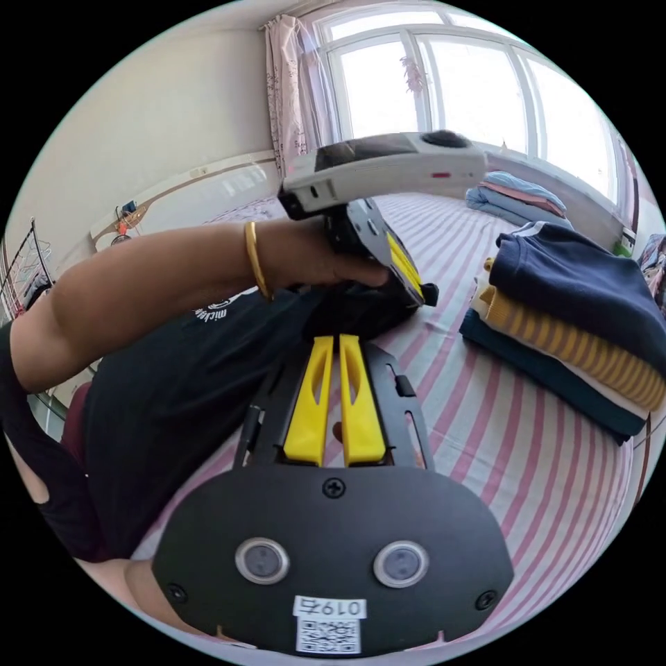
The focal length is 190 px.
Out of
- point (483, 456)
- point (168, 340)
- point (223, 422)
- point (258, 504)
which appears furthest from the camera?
point (168, 340)

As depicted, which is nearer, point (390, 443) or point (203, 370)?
point (390, 443)

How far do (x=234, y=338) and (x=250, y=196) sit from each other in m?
1.95

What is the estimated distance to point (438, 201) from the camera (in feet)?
2.67

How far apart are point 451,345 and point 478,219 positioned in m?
0.71

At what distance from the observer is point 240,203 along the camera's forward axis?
1.45 metres

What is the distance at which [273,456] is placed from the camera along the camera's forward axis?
56mm

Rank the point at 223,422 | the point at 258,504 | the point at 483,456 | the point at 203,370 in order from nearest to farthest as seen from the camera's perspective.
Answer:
the point at 258,504, the point at 483,456, the point at 223,422, the point at 203,370

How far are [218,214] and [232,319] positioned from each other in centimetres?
172.9

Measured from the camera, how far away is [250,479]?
4.4 cm

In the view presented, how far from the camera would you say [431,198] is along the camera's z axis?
34.69 inches

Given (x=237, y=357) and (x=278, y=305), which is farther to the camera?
(x=278, y=305)

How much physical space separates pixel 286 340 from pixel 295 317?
0.05 metres

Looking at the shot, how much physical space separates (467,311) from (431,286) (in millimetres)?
56

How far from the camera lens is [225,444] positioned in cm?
16.4

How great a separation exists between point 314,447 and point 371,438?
2.0cm

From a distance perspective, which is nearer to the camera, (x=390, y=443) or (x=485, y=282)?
(x=390, y=443)

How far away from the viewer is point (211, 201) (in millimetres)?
1250

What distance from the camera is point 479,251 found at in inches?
14.84

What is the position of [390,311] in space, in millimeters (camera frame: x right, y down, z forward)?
(71, -33, 240)

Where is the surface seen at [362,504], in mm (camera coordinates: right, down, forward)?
(7, 44, 40)

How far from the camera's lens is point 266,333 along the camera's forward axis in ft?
0.85

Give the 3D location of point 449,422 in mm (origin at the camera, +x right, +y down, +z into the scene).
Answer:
(109, 80, 156)
